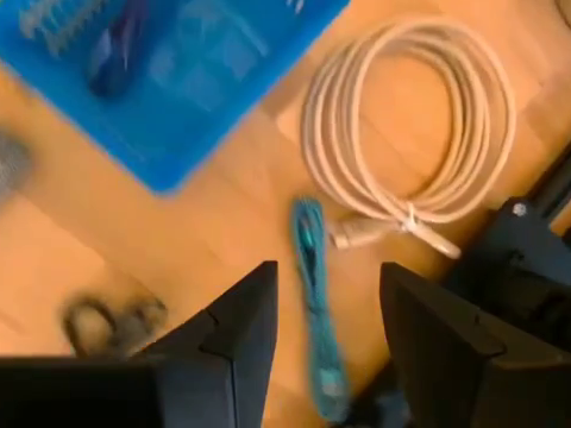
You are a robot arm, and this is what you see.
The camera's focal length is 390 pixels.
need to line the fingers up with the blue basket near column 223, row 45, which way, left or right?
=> My answer: left.
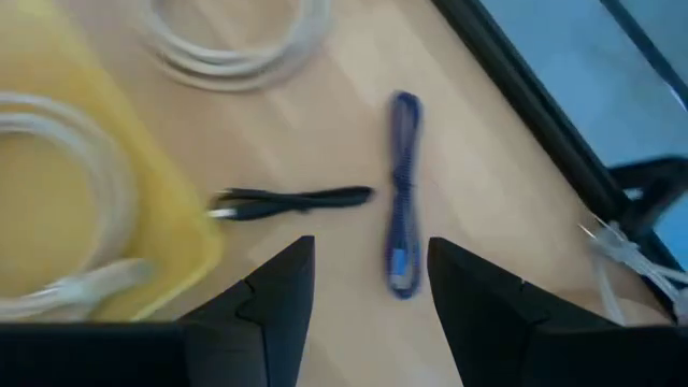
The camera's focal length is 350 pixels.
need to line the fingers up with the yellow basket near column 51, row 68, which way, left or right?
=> My answer: left.
